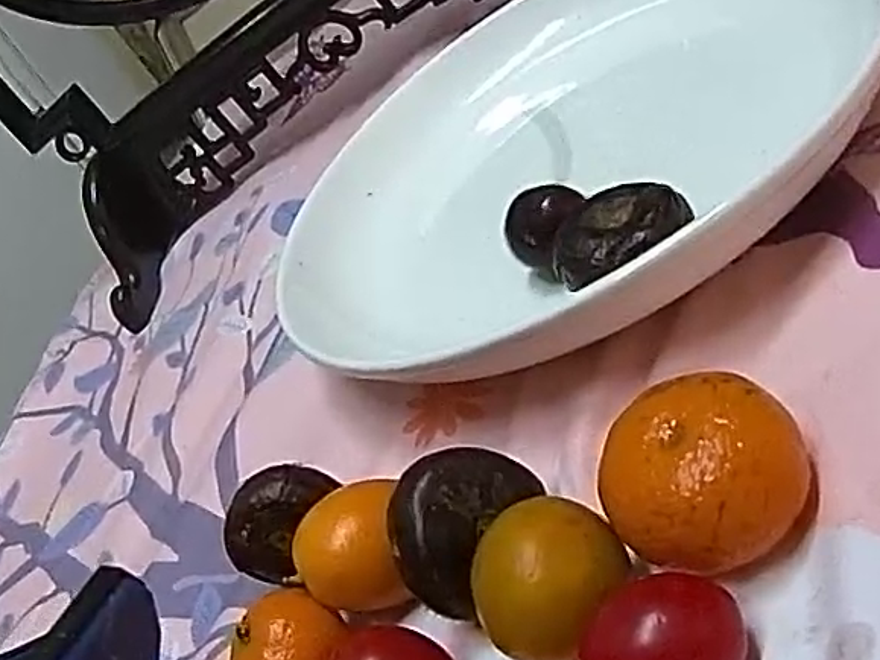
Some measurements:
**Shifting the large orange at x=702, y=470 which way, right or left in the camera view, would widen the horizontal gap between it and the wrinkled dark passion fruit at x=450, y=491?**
right

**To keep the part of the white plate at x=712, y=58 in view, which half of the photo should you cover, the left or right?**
left

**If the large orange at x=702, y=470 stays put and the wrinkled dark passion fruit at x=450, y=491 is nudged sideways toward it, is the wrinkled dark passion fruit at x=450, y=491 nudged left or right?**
right

